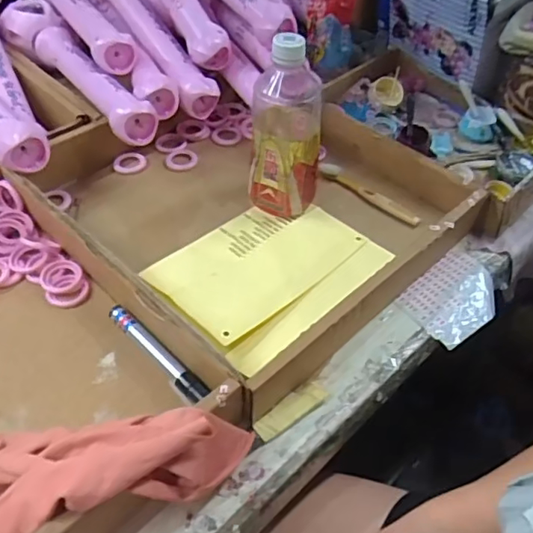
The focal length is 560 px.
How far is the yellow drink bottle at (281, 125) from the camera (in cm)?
57.4
